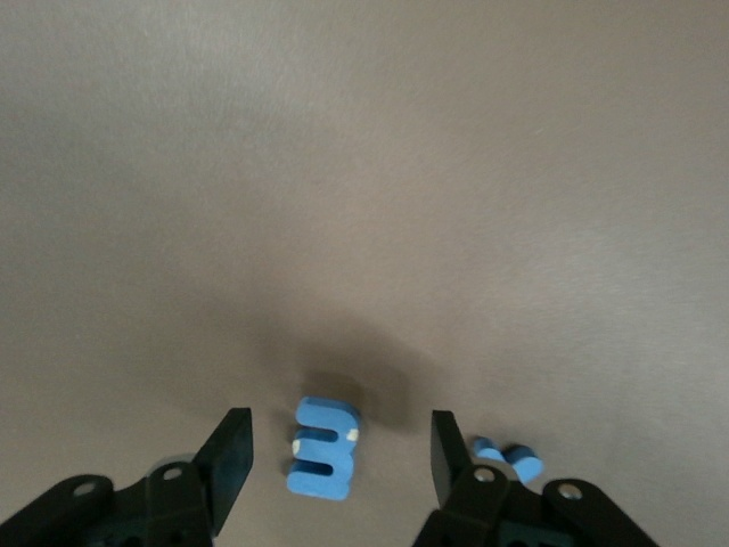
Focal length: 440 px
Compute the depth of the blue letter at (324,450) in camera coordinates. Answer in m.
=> around 0.163 m
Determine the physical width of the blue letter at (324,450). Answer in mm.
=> around 24 mm
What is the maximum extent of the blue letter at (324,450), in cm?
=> around 3.8 cm
